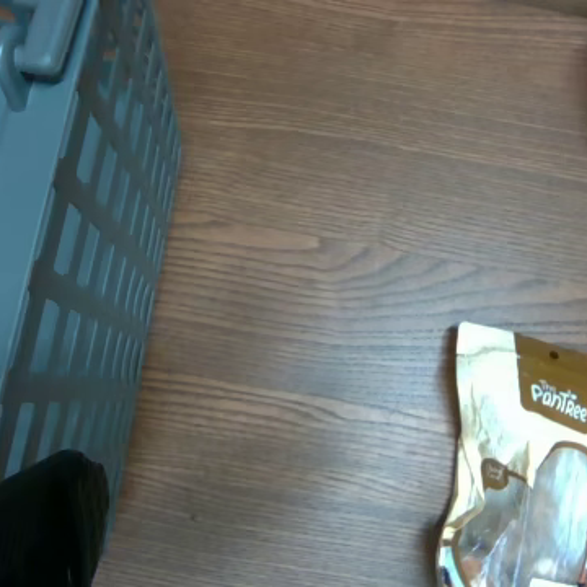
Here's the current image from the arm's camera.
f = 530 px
TCP lateral offset to the grey basket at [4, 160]	left: 10.4 cm
the brown snack pouch from gripper fingertips	31.1 cm
the grey basket approach depth from fingertips	8.7 cm
